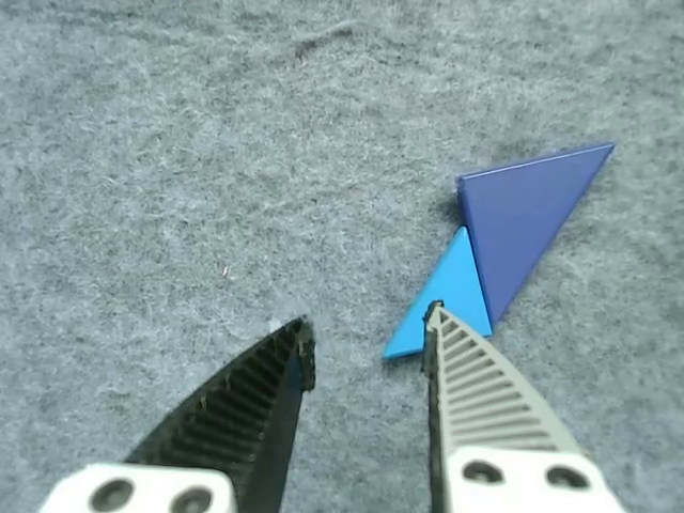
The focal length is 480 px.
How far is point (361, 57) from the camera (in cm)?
15.8
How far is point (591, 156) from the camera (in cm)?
14.5
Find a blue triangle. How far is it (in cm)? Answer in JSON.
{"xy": [516, 207], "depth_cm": 14.6}
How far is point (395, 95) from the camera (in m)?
0.157
